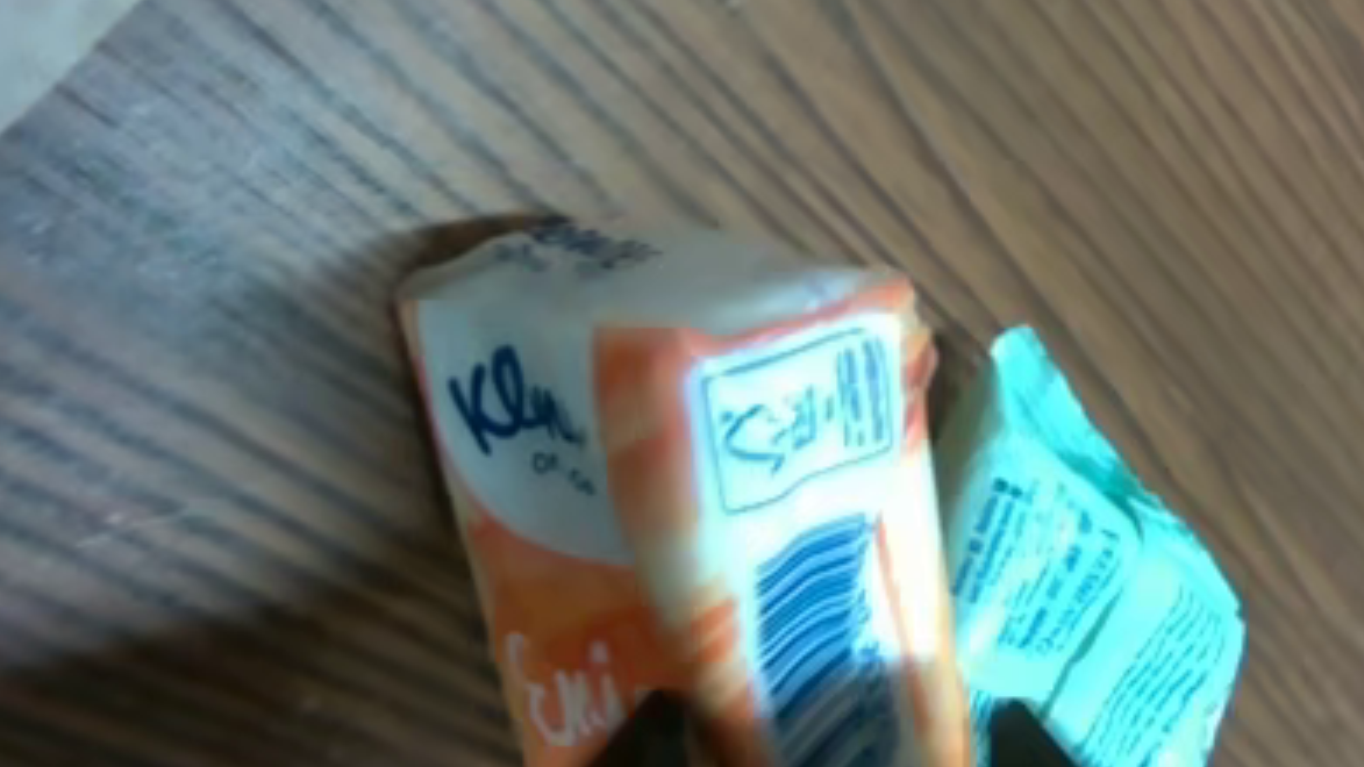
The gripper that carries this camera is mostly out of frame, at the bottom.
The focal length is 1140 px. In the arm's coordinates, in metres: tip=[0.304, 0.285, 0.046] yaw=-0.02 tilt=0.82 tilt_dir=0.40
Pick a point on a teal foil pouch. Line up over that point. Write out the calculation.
Teal foil pouch: pixel (1086, 590)
Spot straight below the gripper: (845, 752)
Offset right in the image ≈ 0.067 m
Offset up in the image ≈ -0.008 m (measured parallel to the ground, though from here the point appears above the landing spot)
Image right, in the arm's axes = (cos(yaw), sin(yaw)) = (cos(-0.02), sin(-0.02)) = (1.000, -0.020)
Image up, in the arm's axes = (-sin(yaw), cos(yaw)) = (0.020, 1.000)
Move = offset right × image right + offset up × image up = 0.067 × (1.000, -0.020) + (-0.008) × (0.020, 1.000) = (0.067, -0.009) m
Goal = tip + move = (0.304, 0.285) + (0.067, -0.009) = (0.371, 0.276) m
Distance to move = √(0.067² + (-0.009)²) = 0.068 m
Lined up already (within 0.02 m)? 0.068 ≥ 0.02, so no
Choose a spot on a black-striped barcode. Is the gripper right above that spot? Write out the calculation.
Black-striped barcode: pixel (832, 653)
Spot straight below the gripper: (845, 752)
Offset right in the image ≈ -0.005 m
Offset up in the image ≈ 0.012 m
Image right, in the arm's axes = (cos(yaw), sin(yaw)) = (cos(-0.02), sin(-0.02)) = (1.000, -0.020)
Image up, in the arm's axes = (-sin(yaw), cos(yaw)) = (0.020, 1.000)
Move = offset right × image right + offset up × image up = -0.005 × (1.000, -0.020) + 0.012 × (0.020, 1.000) = (-0.005, 0.012) m
Goal = tip + move = (0.304, 0.285) + (-0.005, 0.012) = (0.299, 0.297) m
Distance to move = √((-0.005)² + 0.012²) = 0.013 m
Lined up (within 0.02 m)? 0.013 < 0.02, so yes
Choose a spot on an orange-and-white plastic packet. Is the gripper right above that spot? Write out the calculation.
Orange-and-white plastic packet: pixel (758, 517)
Spot straight below the gripper: (845, 752)
Offset right in the image ≈ -0.011 m
Offset up in the image ≈ 0.023 m
Image right, in the arm's axes = (cos(yaw), sin(yaw)) = (cos(-0.02), sin(-0.02)) = (1.000, -0.020)
Image up, in the arm's axes = (-sin(yaw), cos(yaw)) = (0.020, 1.000)
Move = offset right × image right + offset up × image up = -0.011 × (1.000, -0.020) + 0.023 × (0.020, 1.000) = (-0.011, 0.023) m
Goal = tip + move = (0.304, 0.285) + (-0.011, 0.023) = (0.293, 0.308) m
Distance to move = √((-0.011)² + 0.023²) = 0.025 m
Lined up (within 0.02 m)? 0.025 ≥ 0.02, so no
